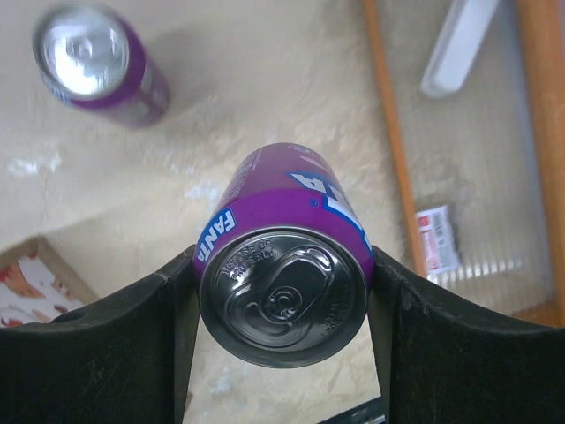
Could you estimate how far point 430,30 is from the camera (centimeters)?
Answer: 35.2 centimeters.
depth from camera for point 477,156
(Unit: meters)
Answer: Approximately 0.377 meters.
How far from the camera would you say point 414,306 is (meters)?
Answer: About 0.087 meters.
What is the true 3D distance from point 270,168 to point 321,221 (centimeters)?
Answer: approx 4.4 centimeters
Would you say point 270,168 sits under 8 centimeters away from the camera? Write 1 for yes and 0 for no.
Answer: 0
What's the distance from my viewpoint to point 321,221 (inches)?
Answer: Looks like 4.3 inches.
